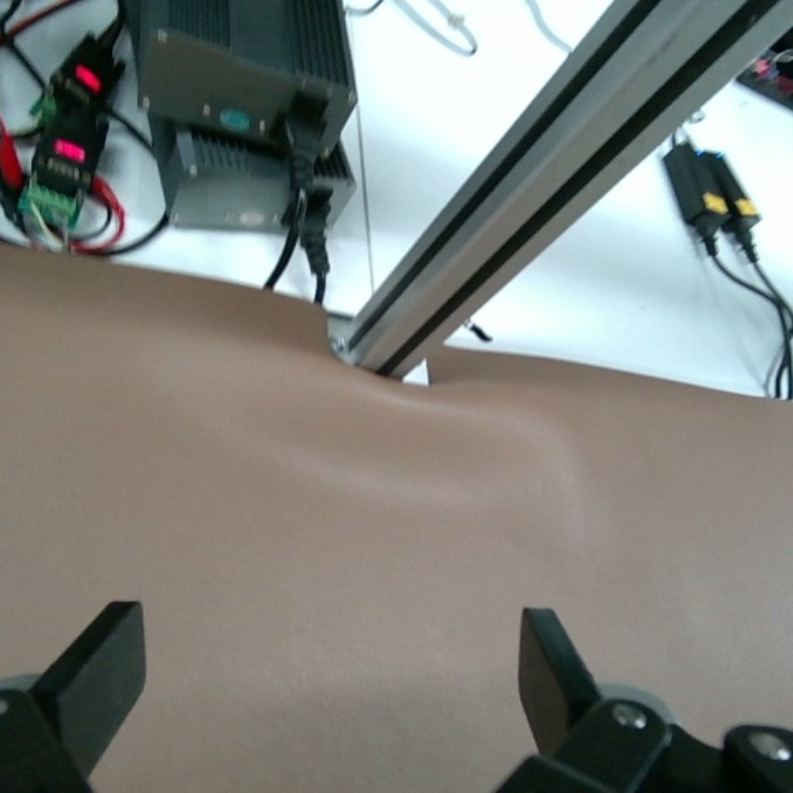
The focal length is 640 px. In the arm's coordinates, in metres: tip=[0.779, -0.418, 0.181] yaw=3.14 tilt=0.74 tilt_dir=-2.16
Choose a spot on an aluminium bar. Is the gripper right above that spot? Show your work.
Aluminium bar: pixel (584, 167)
Spot straight below the gripper: (188, 699)
Offset right in the picture ~ 0.086 m
Offset up in the picture ~ 0.175 m
Picture right, in the arm's axes = (cos(yaw), sin(yaw)) = (cos(3.14), sin(3.14)) = (-1.000, 0.002)
Picture up, in the arm's axes = (-sin(yaw), cos(yaw)) = (-0.002, -1.000)
Move = offset right * picture right + offset up * picture up = 0.086 * (-1.000, 0.002) + 0.175 * (-0.002, -1.000) = (-0.086, -0.175) m
New position = tip + move = (0.779, -0.418) + (-0.086, -0.175) = (0.693, -0.593) m
Length of the move = sqrt((-0.086)**2 + (-0.175)**2) = 0.195 m
Lined up (within 0.02 m)? 0.195 >= 0.02, so no
